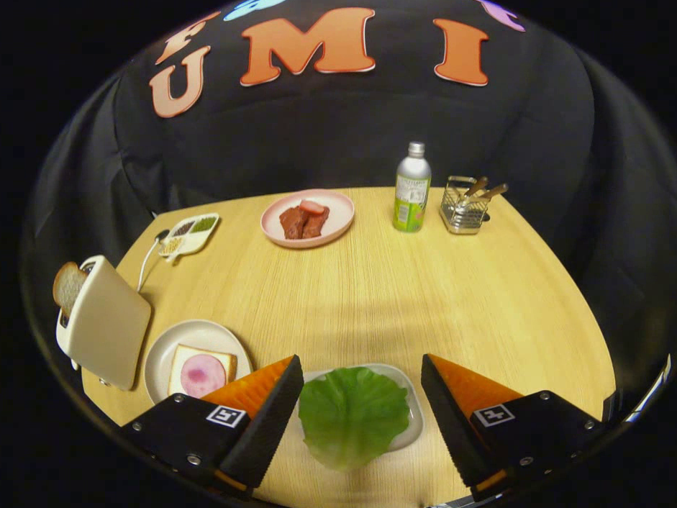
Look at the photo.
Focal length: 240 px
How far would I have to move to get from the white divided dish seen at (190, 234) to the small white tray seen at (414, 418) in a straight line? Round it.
61 centimeters.
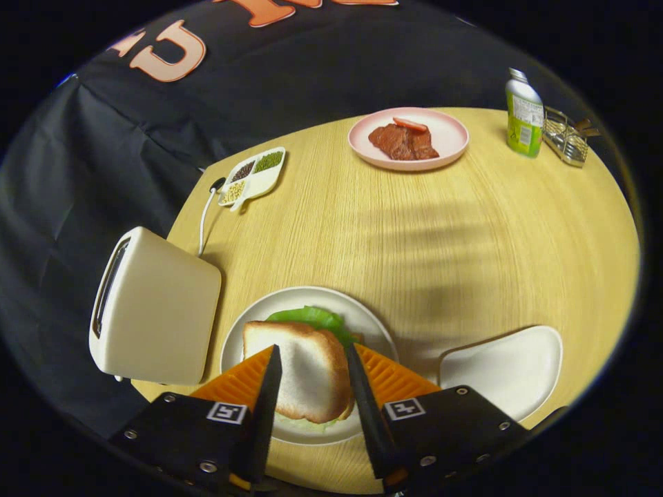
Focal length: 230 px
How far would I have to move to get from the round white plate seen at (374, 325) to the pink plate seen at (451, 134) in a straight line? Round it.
36 centimeters.
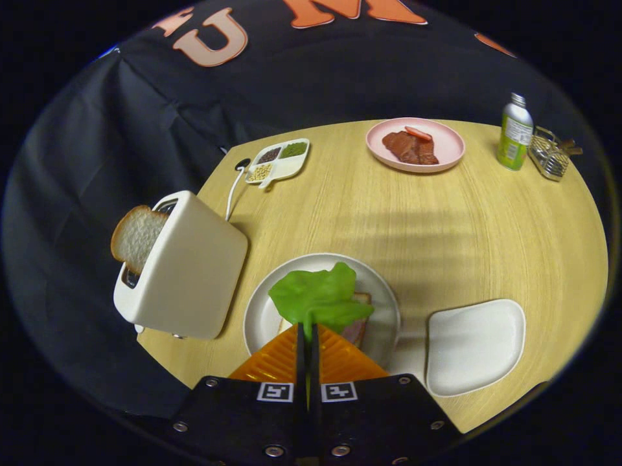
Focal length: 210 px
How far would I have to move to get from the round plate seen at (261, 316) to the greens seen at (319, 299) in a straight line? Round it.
15 centimeters.
